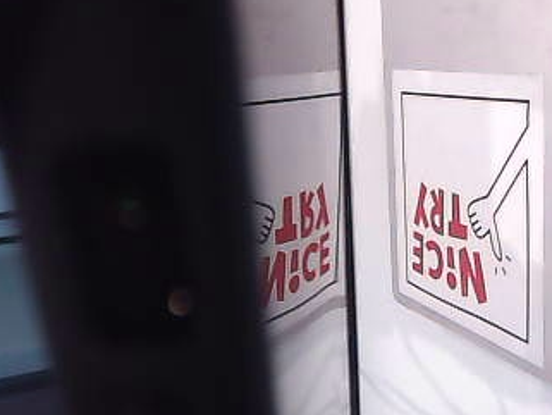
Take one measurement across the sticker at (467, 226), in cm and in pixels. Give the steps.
Physical size ~ 8.9 cm
Edges: (467, 74), (467, 328)
Size in the image = 328 - 74 = 254 px
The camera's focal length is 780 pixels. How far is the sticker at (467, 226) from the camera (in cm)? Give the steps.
Distance from the camera = focal length * physical size / size in the image = 780 * 8.9 / 254 = 27.3 cm
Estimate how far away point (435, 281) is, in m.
0.295
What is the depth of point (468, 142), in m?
0.264
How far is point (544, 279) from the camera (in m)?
0.238
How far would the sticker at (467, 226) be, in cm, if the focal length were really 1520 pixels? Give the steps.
Distance from the camera = focal length * physical size / size in the image = 1520 * 8.9 / 254 = 53.3 cm
